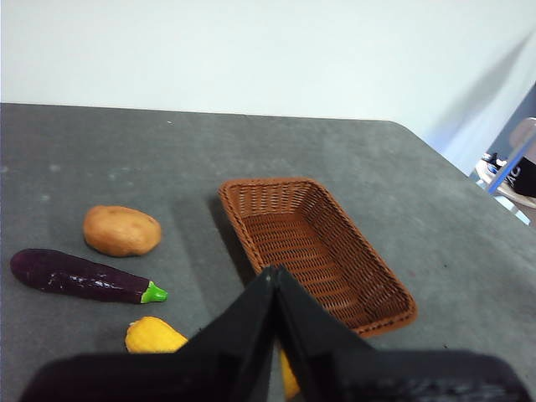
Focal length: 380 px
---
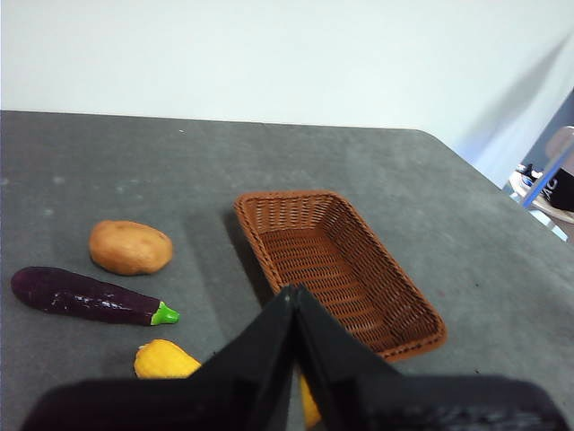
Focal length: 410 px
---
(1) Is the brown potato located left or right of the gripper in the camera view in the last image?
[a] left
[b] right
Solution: a
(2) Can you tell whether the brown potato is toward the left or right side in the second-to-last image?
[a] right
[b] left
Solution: b
